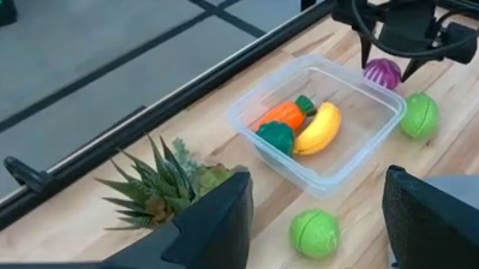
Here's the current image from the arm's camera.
Forward distance along the approach axis, fingertips to the tupperware at <313, 124>? Tell me briefly.
Close to 37.4 cm.

To get my fingers lined up with the carrot at <281, 115>, which way and how far do I move sideways? Tell me briefly.
0.8 cm to the left, more or less.

What's the forward offset of the carrot at <281, 115> from the fingertips along the tool axis? Tell me briefly.
38.2 cm more.

